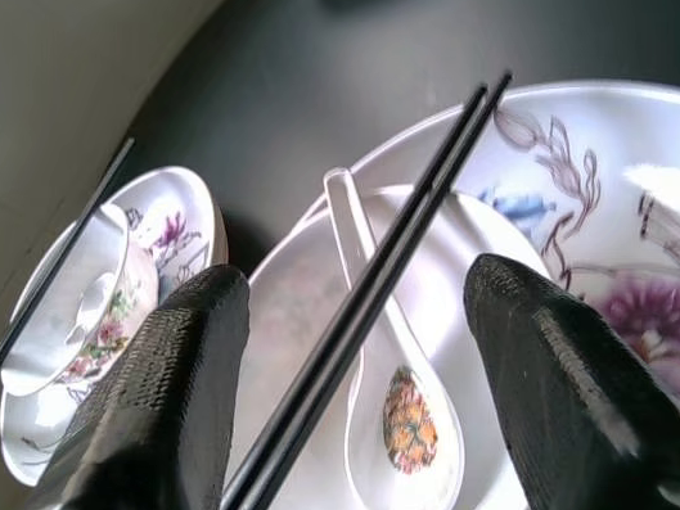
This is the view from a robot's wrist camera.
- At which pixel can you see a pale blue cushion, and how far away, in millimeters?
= no pale blue cushion in this image
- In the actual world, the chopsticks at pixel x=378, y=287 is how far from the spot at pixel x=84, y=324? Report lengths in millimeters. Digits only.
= 268
